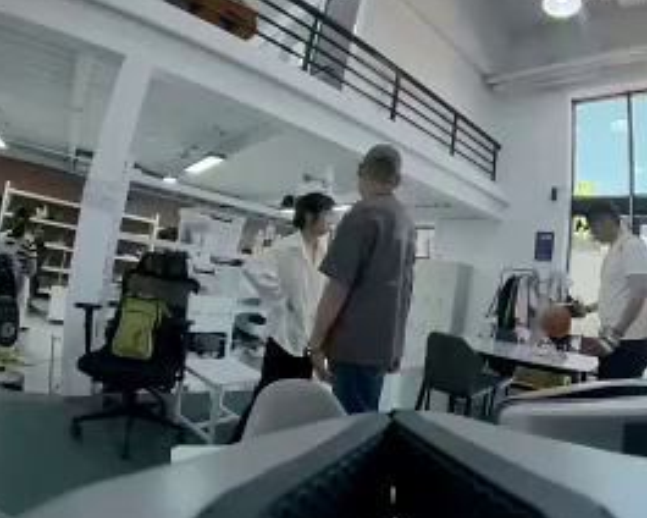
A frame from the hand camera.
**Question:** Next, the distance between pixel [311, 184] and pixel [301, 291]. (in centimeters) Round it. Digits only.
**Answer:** 174

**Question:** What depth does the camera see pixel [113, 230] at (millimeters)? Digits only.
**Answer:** 2302

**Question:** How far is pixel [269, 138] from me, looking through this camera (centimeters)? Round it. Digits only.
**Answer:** 361

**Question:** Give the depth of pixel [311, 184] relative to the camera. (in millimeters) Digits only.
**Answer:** 3391

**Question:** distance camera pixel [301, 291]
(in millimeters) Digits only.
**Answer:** 1876

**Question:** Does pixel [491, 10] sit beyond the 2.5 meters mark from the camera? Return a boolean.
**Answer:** true

